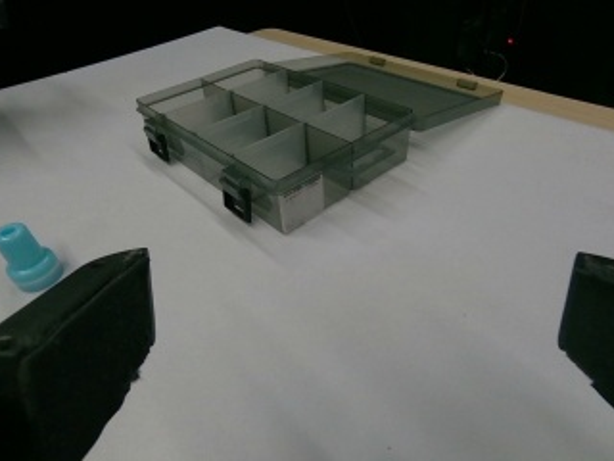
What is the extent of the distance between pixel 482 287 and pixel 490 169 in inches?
4.71

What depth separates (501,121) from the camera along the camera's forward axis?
0.356 metres

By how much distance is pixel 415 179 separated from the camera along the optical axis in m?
0.303

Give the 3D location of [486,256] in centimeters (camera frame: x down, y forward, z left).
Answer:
(1.5, 23.7, -10.3)

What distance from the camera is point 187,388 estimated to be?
0.192 m

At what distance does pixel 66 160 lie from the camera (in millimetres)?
377

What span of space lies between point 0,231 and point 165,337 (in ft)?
0.382

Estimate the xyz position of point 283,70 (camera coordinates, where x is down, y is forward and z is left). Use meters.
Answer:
(-0.148, 0.385, 0.022)

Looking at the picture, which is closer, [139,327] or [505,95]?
[139,327]

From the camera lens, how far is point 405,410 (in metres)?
0.174

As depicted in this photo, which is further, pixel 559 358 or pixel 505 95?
pixel 505 95

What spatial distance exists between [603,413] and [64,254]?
1.001 ft

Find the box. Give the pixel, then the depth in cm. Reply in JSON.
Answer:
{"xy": [279, 145], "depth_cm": 29.3}

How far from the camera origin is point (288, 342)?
205 millimetres

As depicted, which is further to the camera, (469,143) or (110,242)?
(469,143)

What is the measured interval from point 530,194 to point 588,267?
0.226m

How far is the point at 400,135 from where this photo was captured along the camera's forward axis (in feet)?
0.989

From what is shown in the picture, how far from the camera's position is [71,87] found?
0.524 m
